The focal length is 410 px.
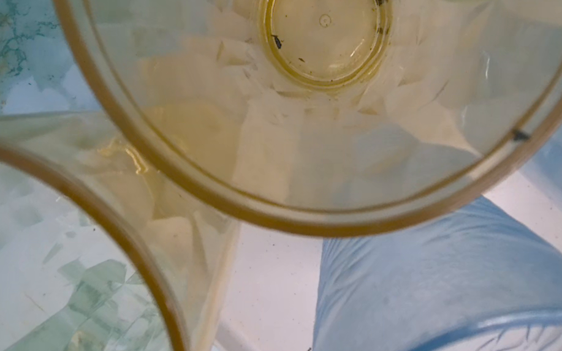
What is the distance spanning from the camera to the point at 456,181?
66mm

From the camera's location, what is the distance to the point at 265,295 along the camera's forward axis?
0.224 meters

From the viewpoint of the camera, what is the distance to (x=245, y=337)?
0.757ft

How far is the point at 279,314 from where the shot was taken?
0.226 metres

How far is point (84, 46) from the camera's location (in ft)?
0.208

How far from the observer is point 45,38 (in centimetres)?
20.4

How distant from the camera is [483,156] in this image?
66 mm

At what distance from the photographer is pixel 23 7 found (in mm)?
202

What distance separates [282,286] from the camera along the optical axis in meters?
0.223
